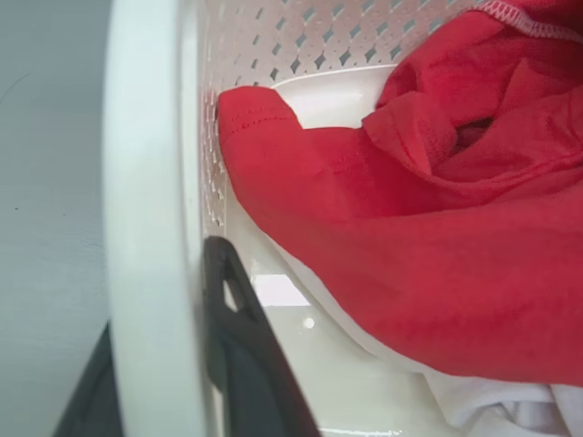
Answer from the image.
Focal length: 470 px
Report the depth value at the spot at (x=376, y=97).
The depth is 209 mm.
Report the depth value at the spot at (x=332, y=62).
The depth is 203 mm.
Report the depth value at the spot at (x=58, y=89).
The depth is 225 mm.
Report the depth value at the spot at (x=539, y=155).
The depth is 170 mm.
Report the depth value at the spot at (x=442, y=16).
The depth is 197 mm.
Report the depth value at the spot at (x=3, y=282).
The depth is 208 mm.
